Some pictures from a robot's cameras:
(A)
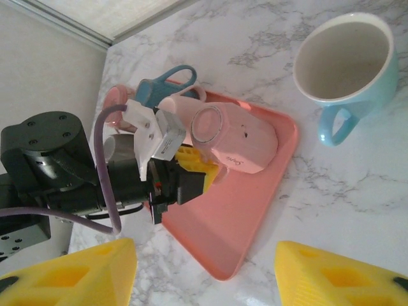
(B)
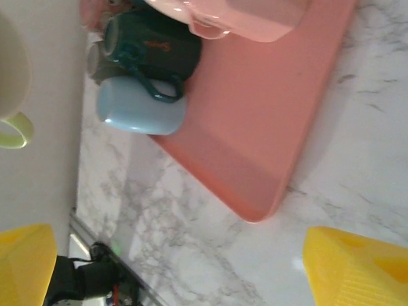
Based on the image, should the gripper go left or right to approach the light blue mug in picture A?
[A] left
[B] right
B

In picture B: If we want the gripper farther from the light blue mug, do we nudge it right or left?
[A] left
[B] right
B

